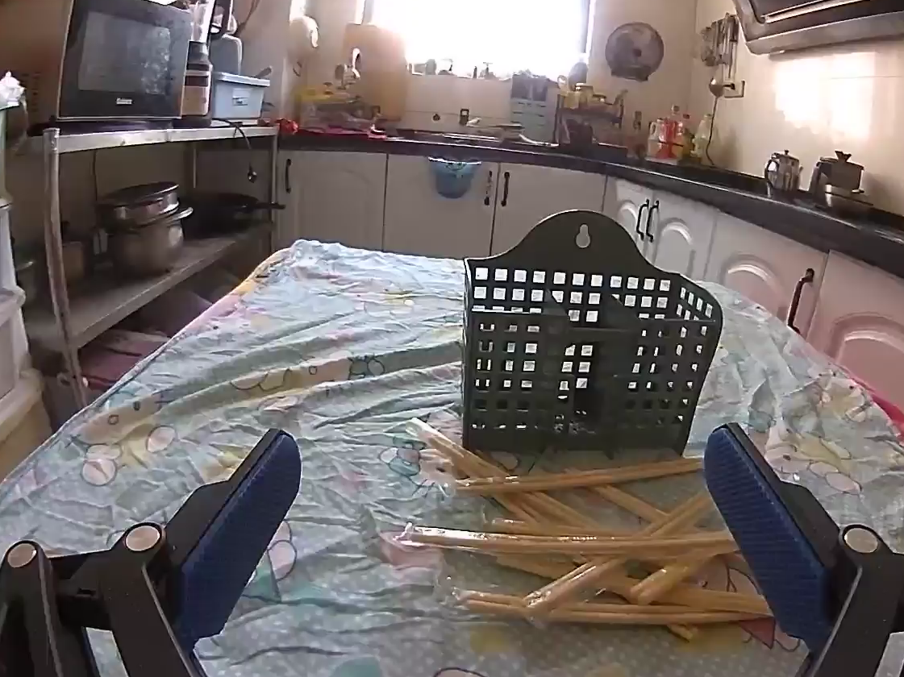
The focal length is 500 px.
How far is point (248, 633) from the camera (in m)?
0.168
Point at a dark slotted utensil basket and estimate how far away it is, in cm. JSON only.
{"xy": [587, 346], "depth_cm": 32.3}
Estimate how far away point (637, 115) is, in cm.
220.5
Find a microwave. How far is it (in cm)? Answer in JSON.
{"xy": [103, 51], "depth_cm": 61.4}
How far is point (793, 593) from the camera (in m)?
0.062
